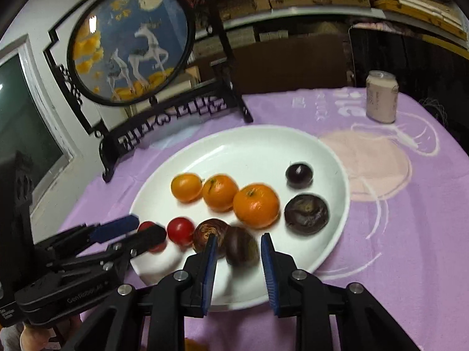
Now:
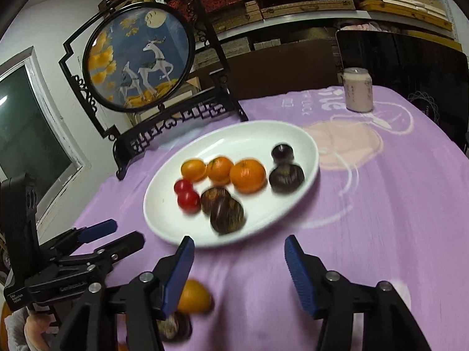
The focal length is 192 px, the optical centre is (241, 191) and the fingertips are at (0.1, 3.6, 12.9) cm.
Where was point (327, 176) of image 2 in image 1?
[354, 209]
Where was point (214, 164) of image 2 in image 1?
[213, 185]
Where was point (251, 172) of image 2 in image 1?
[262, 204]
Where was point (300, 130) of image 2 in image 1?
[321, 144]
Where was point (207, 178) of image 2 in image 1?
[203, 199]
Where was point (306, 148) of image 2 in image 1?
[329, 170]
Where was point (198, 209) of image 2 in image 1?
[190, 247]
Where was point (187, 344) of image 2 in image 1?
out of view
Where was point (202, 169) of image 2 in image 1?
[197, 188]
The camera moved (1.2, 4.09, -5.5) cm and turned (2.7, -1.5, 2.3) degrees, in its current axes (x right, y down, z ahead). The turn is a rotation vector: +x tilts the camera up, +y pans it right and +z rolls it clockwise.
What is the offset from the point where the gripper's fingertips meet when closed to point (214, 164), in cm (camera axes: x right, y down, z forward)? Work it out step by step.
Same point in image 1: (213, 185)
Lens distortion: small
Without the rotation = (213, 185) rotated by (-2.7, 1.5, -2.3) degrees = (218, 195)
Parallax in y = 195 − 164 = 31 px
Pixels from centre = 195 − 191 = 4 px
Depth = (focal length × move down − pixels from centre × move ahead) ÷ parallax = (192 × 4.09 − 4 × (-5.5)) ÷ 31 = (785.28 − (-22)) ÷ 31 = 807.28 ÷ 31 = 26.0 cm
Right of the camera ≈ -3.7 cm
Down from the camera ≈ -3.8 cm
Offset = (right, down, depth) − fingertips = (-3.7, -3.8, 26.0) − (0.1, 3.6, 12.9) = (-3.8, -7.4, 13.1) cm
Between the fingers? no
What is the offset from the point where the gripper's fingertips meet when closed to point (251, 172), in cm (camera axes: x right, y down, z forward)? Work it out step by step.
Same point in image 1: (262, 204)
Lens distortion: small
Without the rotation = (262, 204) rotated by (-2.7, 1.5, -2.3) degrees = (268, 212)
Parallax in y = 212 − 172 = 40 px
Pixels from centre = 212 − 191 = 21 px
Depth = (focal length × move down − pixels from centre × move ahead) ÷ parallax = (192 × 4.09 − 21 × (-5.5)) ÷ 40 = (785.28 − (-115.5)) ÷ 40 = 900.78 ÷ 40 = 22.5 cm
Right of the camera = (x − centre x) × depth ÷ focal length = (251 − 241) × 22.5 ÷ 192 = 1.2 cm
Down from the camera = (y − centre y) × depth ÷ focal length = (172 − 191) × 22.5 ÷ 192 = -2.2 cm
Offset = (right, down, depth) − fingertips = (1.2, -2.2, 22.5) − (0.1, 3.6, 12.9) = (1.1, -5.8, 9.6) cm
Between the fingers? no
